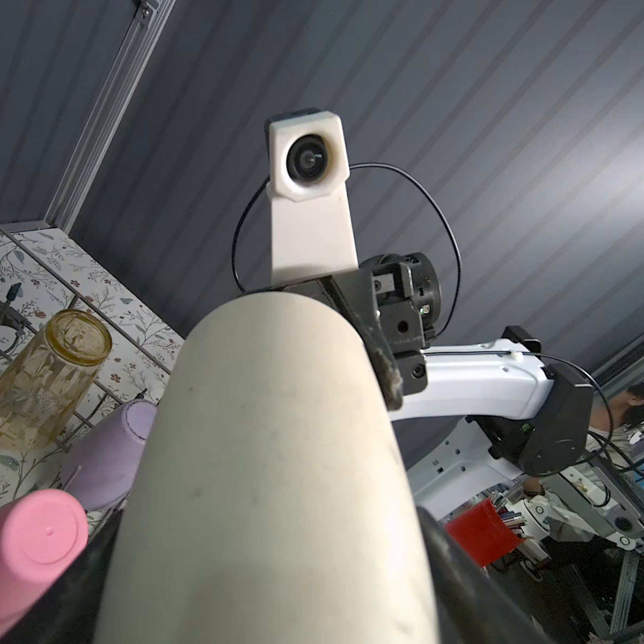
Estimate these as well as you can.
- Is the horizontal gap from the lilac plastic tumbler located at [105, 454] to the right edge bigger than half the image width?
[a] yes
[b] no
- a
- If you stood in front of the camera looking at it, would the lilac plastic tumbler located at [105, 454] be on your right?
[a] yes
[b] no
- a
